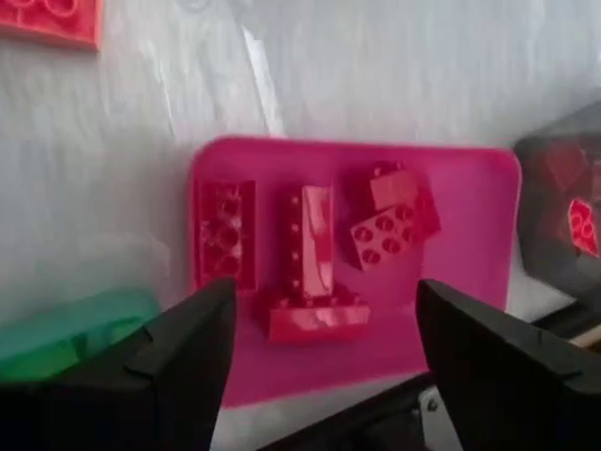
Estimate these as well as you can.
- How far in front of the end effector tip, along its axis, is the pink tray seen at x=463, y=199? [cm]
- 17.2 cm in the pointing direction.
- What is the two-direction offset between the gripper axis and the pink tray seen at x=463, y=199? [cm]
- The gripper should go 10.5 cm to the right and 2.7 cm down.
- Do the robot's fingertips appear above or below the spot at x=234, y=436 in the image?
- In the image, the robot's fingertips are above the spot at x=234, y=436.
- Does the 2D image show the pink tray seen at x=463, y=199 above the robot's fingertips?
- Yes.
